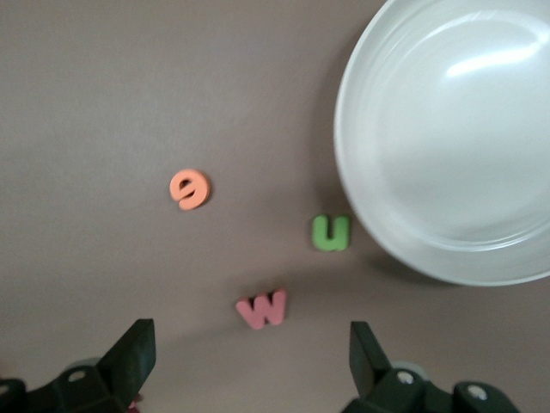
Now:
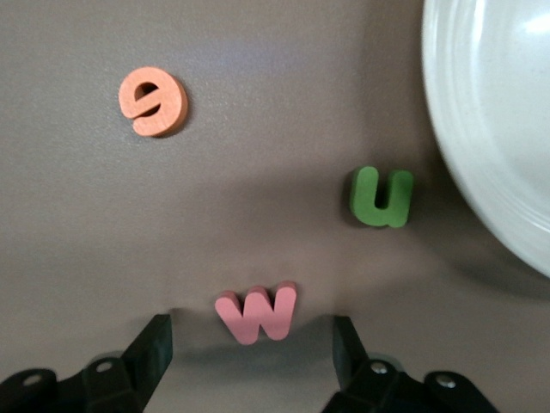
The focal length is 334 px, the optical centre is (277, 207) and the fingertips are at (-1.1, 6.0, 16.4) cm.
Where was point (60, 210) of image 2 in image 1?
[136, 256]
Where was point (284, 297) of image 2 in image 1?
[278, 298]
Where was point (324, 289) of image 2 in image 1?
[302, 291]
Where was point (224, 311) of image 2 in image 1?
[242, 309]
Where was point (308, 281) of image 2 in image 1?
[291, 287]
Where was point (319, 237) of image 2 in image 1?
[295, 260]
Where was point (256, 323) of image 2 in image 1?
[262, 315]
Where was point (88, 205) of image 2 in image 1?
[152, 252]
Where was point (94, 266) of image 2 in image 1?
[159, 288]
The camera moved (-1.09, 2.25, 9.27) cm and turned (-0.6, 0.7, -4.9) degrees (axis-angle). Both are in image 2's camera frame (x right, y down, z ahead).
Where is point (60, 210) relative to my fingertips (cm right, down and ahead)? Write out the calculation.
Same point in image 1: (136, 256)
Lens distortion: small
With the camera's turn undone = (136, 256) rotated by (0.6, -0.7, 4.9) degrees = (128, 240)
Shift in x = 128 - 60 = 68 px
Pixels from centre = 128 - 277 = -149 px
Depth = (focal length · move right - pixels from centre · move ahead) / shift = (334 · (-1.09) - (-149) · 9.27) / 68 = (-364.06 - (-1381.23)) / 68 = 1017.17 / 68 = 15.0 cm
Right of the camera ≈ -9.9 cm
Down from the camera ≈ 0.1 cm
Offset = (right, down, depth) - fingertips = (-9.9, 0.1, 15.0) - (-1.1, 6.0, 16.4) = (-8.8, -5.9, -1.4) cm
Would closing now pinch that exact spot? no
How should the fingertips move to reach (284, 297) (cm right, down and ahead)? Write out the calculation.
Same point in image 1: (278, 298)
Lens distortion: small
With the camera's turn undone = (278, 298) rotated by (0.6, -0.7, 4.9) degrees = (266, 294)
Shift in x = 266 - 284 = -18 px
Pixels from centre = 266 - 277 = -11 px
Depth = (focal length · move right - pixels from centre · move ahead) / shift = (334 · (-1.09) - (-11) · 9.27) / (-18) = (-364.06 - (-101.97)) / (-18) = -262.09 / (-18) = 14.6 cm
Right of the camera = (x - centre x) · depth / focal length = (284 - 277) · 14.6 / 334 = 0.3 cm
Down from the camera = (y - centre y) · depth / focal length = (297 - 207) · 14.6 / 334 = 3.9 cm
Offset = (right, down, depth) - fingertips = (0.3, 3.9, 14.6) - (-1.1, 6.0, 16.4) = (1.4, -2.1, -1.8) cm
Would closing now pinch that exact spot? no
